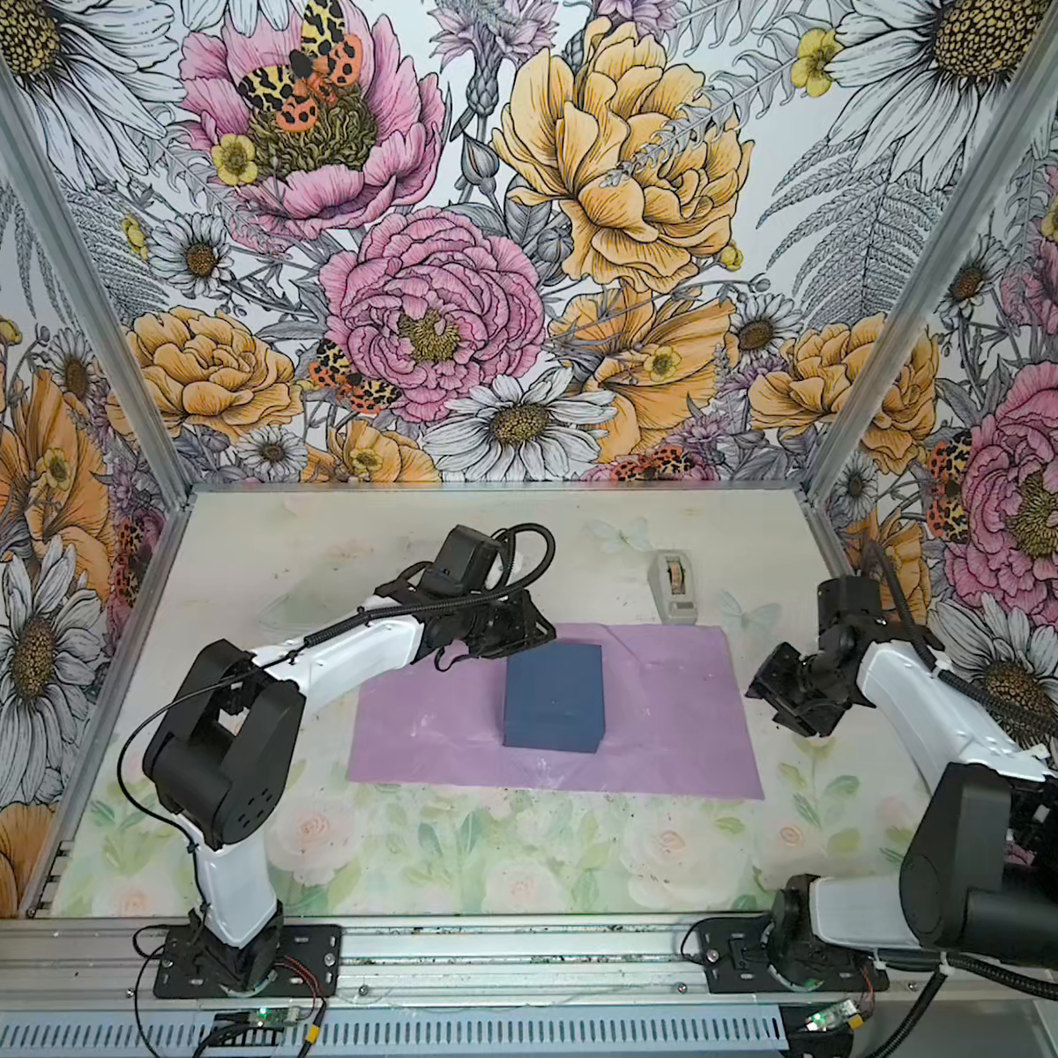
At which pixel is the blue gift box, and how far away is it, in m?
(555, 698), 0.889 m
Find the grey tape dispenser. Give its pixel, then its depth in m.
(671, 570), 1.060 m
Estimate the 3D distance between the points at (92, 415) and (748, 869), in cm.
110.7
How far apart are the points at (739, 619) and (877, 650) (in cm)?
46.3
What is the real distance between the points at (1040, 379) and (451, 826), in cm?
90.0
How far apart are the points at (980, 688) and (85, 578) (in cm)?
126.0
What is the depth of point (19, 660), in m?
0.840
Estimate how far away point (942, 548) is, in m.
0.962
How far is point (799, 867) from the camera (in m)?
0.830
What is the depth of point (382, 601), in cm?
65.9
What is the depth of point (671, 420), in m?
1.194
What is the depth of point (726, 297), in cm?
101.4
